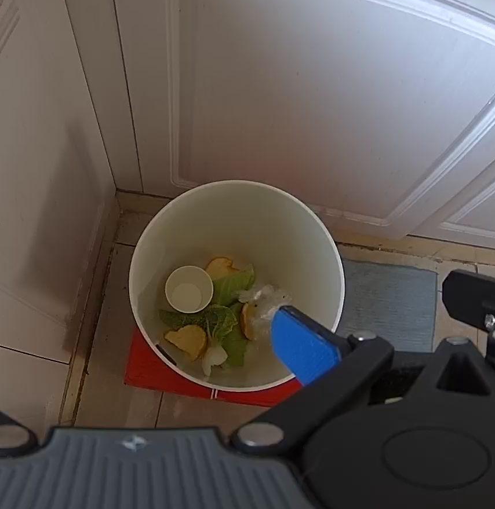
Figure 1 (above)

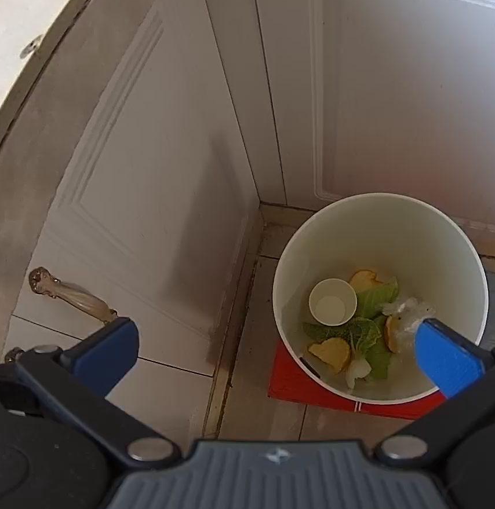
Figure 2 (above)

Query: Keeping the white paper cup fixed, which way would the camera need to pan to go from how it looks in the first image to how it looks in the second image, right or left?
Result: Left
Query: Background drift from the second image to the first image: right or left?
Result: Left
